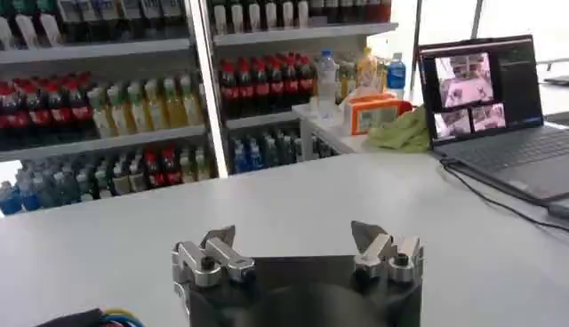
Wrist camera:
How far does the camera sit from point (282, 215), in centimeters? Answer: Approximately 49.6 cm.
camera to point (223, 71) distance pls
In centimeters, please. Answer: 129.9 cm or so.
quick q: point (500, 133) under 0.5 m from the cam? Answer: No
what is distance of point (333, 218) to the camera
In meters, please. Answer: It's 0.479 m away.
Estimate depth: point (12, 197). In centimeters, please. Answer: That's 121.0 cm.
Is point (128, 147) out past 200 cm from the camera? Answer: No
